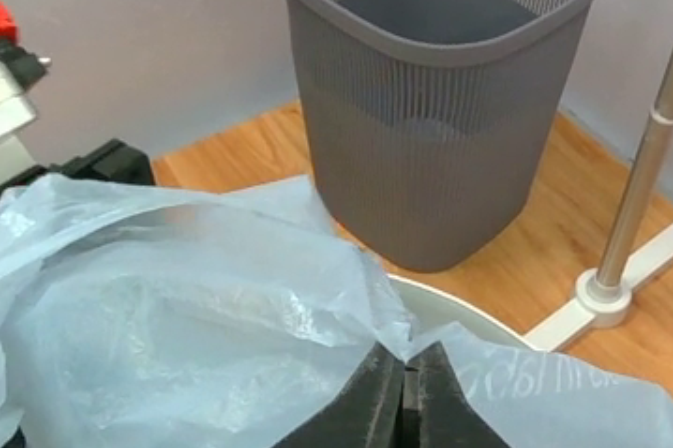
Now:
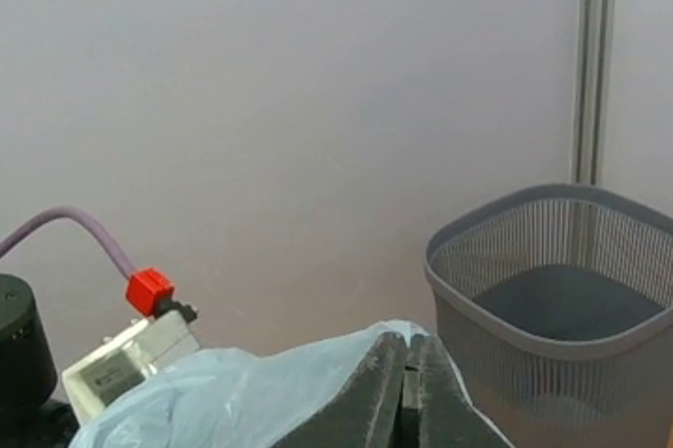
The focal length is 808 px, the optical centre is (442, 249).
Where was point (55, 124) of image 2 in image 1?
out of view
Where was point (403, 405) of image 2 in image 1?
on the gripper
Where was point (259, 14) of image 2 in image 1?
out of view
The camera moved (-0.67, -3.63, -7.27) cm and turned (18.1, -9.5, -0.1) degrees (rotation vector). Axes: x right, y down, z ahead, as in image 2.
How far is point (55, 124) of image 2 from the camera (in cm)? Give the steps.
Match in image 1: out of view, so can't triangulate
Depth by eye ≈ 73.5 cm
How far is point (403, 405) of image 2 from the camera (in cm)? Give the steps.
Match in image 1: it moves with the camera, so can't triangulate
Depth by eye ≈ 10.6 cm
